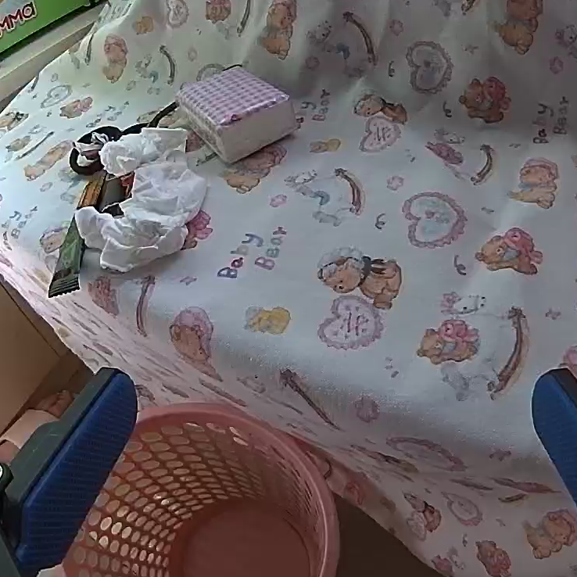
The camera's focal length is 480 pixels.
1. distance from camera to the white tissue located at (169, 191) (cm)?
23.8
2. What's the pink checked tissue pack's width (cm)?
5.6
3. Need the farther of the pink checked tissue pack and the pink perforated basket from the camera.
pink perforated basket
